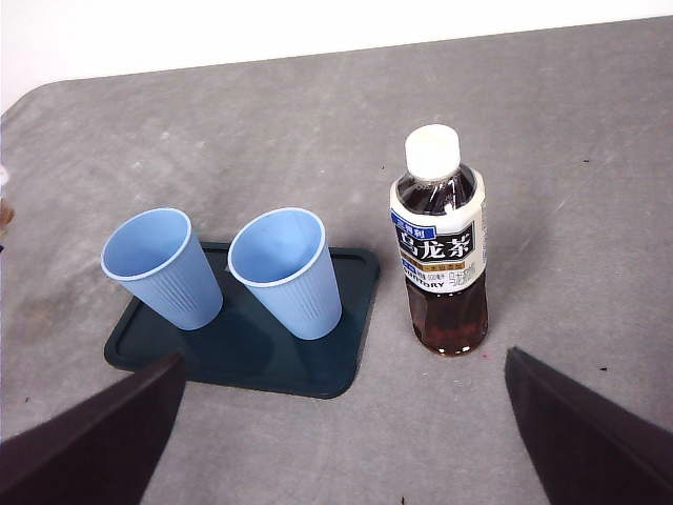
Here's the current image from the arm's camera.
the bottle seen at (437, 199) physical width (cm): 5.4
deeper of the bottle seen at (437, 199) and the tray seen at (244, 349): tray
